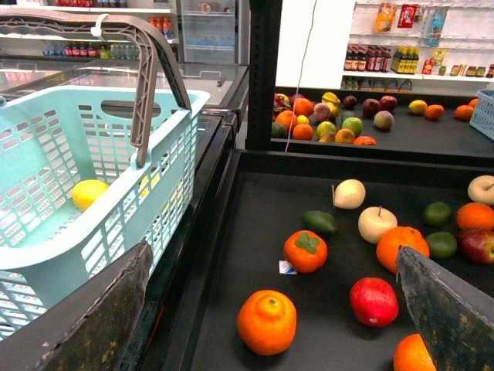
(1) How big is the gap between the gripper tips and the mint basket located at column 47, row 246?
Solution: Right now, the mint basket located at column 47, row 246 is 15.6 cm from the gripper tips.
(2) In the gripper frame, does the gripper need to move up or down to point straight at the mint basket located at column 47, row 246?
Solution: To aim directly at the mint basket located at column 47, row 246, the end effector must shift, in its own frame, down.
